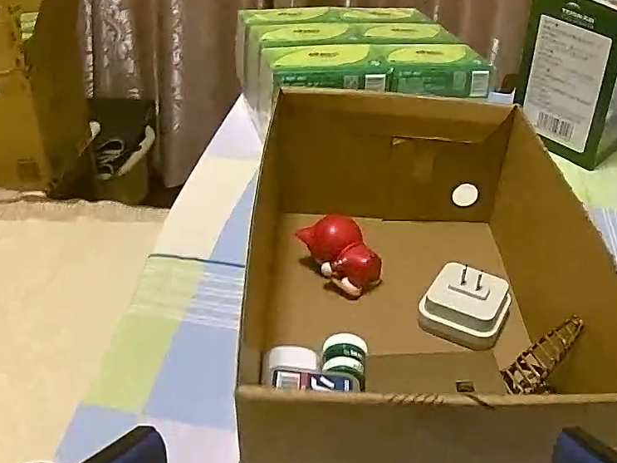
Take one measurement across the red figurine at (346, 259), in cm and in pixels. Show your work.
Real size ≈ 6.7 cm
Endpoints: (319, 219), (366, 288)
Size in the image = √((366 − 319)² + (288 − 219)²) = 83 px
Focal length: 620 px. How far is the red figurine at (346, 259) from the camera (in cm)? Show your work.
Depth = focal length × real size ÷ size in the image = 620 × 6.7 ÷ 83 = 50.0 cm
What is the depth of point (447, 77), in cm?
67.8
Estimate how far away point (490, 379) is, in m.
0.39
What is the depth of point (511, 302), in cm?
51.1
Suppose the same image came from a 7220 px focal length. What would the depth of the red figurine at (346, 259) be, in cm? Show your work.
Depth = focal length × real size ÷ size in the image = 7220 × 6.7 ÷ 83 = 582.8 cm
